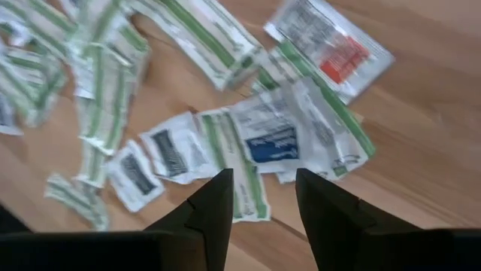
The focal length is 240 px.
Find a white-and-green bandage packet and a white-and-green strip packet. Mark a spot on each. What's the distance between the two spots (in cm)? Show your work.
White-and-green bandage packet: at (213, 38), depth ~ 14.7 cm
White-and-green strip packet: at (218, 128), depth ~ 16.6 cm
Difference in the image plane ~ 5.4 cm
Depth difference = 16.6 - 14.7 = 1.9 cm
Straight-line distance = sqrt(difference in the image plane**2 + depth difference**2) = sqrt(5.4**2 + 1.9**2) = 5.7 cm
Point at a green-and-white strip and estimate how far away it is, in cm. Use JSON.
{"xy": [50, 26], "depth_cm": 20.4}
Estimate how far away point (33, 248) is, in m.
0.034
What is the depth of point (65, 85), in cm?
22.1
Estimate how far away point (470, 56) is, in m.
0.108
